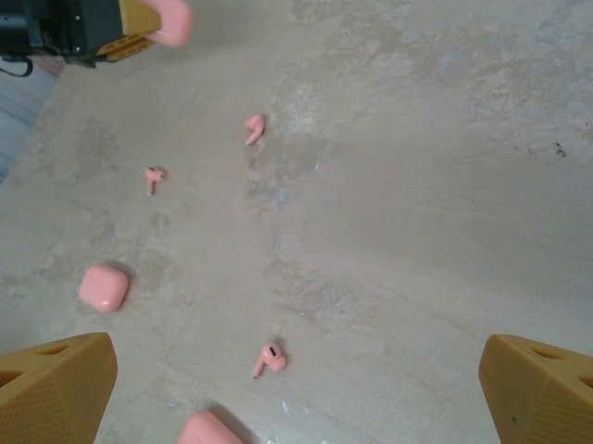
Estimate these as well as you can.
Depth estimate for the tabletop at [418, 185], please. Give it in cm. 28.5 centimeters
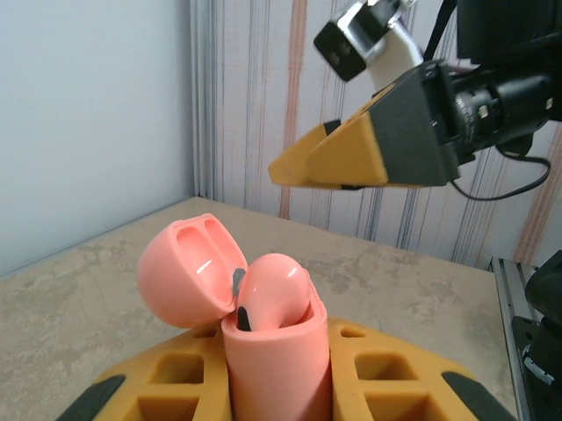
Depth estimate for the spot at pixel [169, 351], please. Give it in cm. 7.0 centimeters
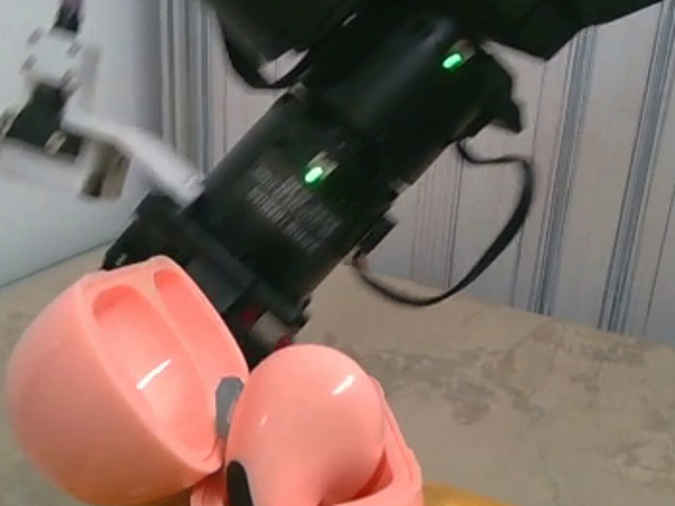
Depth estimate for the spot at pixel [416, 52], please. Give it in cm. 24.2 centimeters
